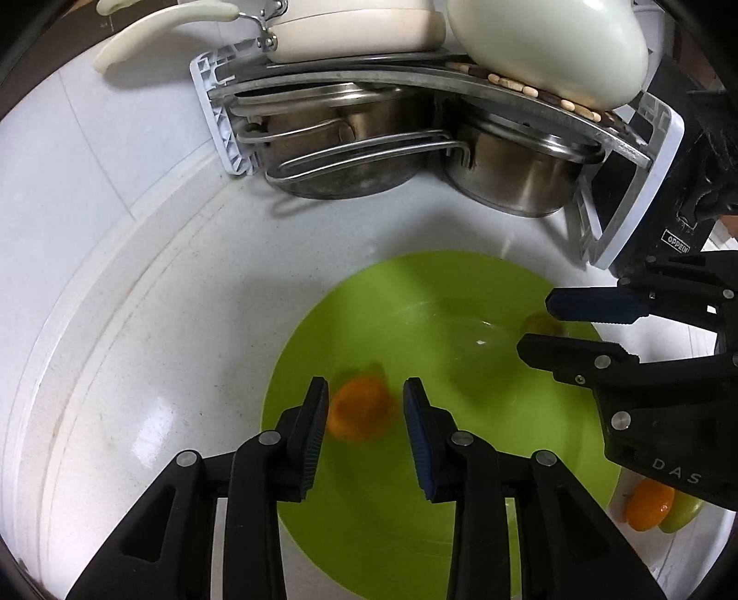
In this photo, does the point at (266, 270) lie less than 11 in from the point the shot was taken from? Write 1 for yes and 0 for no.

1

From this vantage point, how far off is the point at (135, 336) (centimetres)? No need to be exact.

19 cm.

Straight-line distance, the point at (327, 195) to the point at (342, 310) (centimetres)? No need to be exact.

14 cm.

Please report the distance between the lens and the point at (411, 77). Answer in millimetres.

135 mm.

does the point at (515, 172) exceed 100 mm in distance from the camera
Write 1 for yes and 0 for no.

1

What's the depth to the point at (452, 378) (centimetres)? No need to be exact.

16 cm.

